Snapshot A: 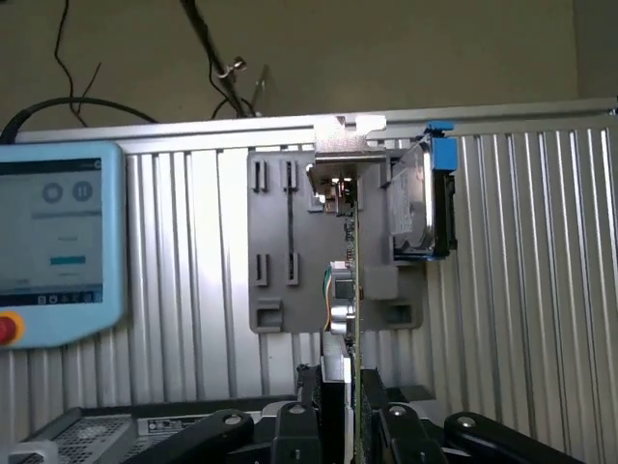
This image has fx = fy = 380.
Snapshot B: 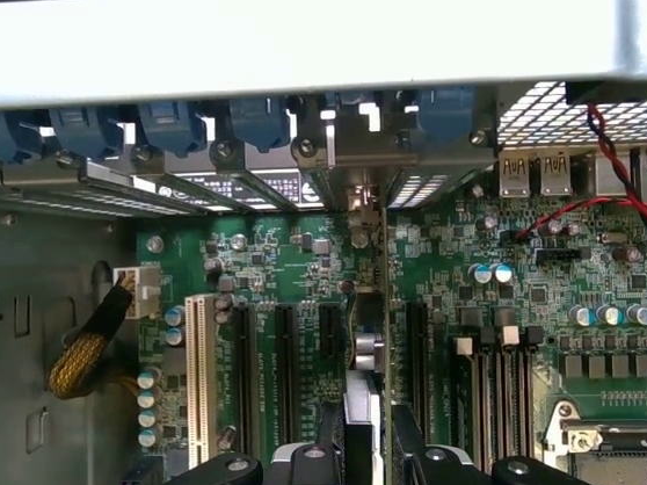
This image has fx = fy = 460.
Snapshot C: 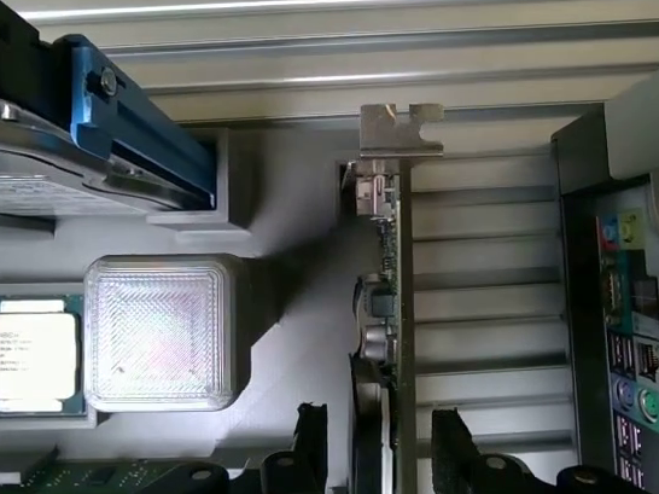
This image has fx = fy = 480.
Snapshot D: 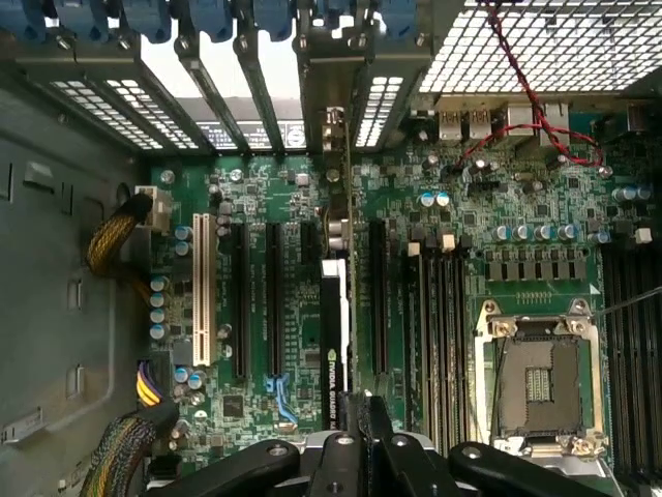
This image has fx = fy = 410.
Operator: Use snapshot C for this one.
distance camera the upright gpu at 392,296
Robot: 0.15 m
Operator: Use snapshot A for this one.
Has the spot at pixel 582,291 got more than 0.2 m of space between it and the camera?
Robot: yes
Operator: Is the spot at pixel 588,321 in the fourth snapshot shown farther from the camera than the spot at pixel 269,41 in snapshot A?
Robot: no
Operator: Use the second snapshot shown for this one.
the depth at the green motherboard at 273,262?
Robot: 0.22 m
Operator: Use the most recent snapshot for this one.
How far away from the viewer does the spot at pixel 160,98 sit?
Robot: 0.17 m
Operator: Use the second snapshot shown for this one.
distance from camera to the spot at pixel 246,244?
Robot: 0.22 m
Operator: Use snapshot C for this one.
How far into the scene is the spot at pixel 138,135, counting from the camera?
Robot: 0.12 m
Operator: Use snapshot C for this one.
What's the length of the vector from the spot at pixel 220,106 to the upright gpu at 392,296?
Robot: 0.14 m
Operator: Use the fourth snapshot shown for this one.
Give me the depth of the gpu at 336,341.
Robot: 0.18 m
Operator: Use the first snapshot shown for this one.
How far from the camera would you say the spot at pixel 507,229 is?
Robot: 0.47 m
